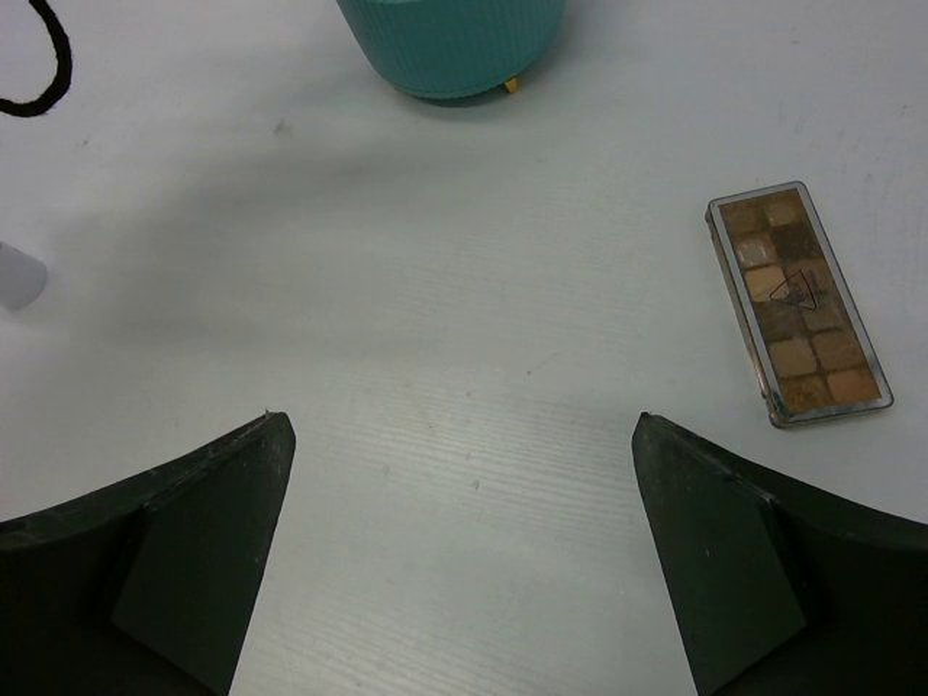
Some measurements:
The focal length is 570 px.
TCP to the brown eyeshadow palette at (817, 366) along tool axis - 9.4 cm
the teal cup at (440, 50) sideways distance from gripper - left: 1.3 cm
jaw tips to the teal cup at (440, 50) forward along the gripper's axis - 27.4 cm
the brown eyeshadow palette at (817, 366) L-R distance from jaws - right: 17.5 cm
